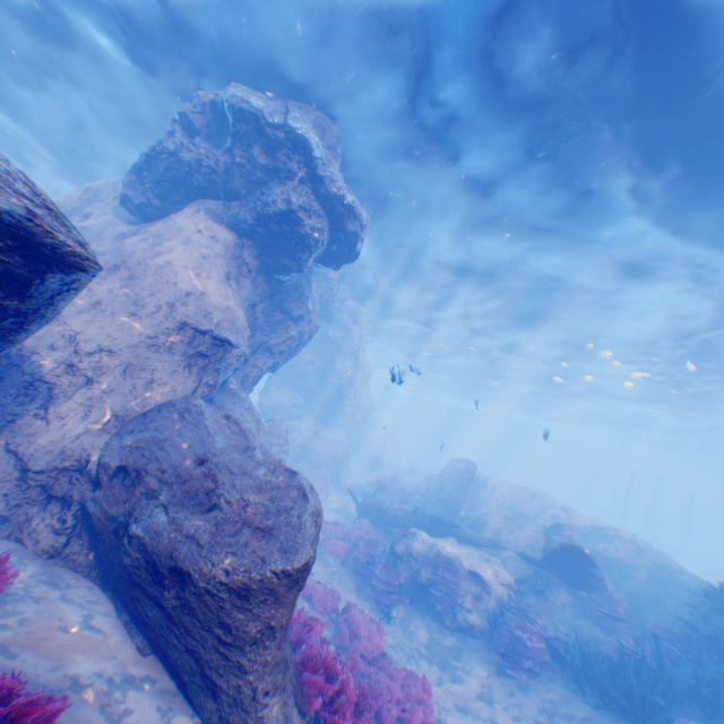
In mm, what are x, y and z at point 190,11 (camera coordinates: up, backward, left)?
(8871, -9172, 4342)

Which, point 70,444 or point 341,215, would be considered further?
point 341,215

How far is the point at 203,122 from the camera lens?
1017 cm

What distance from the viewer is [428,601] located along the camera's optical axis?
12.0 meters

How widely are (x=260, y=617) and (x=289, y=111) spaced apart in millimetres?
11248

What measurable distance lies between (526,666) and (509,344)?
805 inches

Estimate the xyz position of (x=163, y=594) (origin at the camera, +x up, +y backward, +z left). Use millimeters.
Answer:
(-2882, -4488, 2462)

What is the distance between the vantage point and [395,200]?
14227 millimetres

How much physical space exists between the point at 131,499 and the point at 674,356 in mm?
27204

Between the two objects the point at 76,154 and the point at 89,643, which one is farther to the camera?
the point at 76,154

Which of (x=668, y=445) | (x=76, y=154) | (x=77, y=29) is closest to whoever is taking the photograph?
(x=77, y=29)

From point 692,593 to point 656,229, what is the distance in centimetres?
1201

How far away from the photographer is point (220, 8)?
8906 mm

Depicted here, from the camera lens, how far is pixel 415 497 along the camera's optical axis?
70.7 ft

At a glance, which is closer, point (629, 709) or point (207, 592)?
point (207, 592)

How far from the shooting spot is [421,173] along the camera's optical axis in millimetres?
12477

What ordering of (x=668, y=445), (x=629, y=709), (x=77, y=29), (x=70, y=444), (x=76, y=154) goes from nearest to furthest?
(x=70, y=444), (x=629, y=709), (x=77, y=29), (x=76, y=154), (x=668, y=445)

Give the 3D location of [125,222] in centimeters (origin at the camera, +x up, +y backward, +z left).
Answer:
(428, -1109, 726)

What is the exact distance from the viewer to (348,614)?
9.75 m

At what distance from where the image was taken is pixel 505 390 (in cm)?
4197

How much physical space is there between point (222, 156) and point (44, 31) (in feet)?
23.9

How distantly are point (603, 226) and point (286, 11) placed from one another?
38.0 feet

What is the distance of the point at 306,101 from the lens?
1085cm
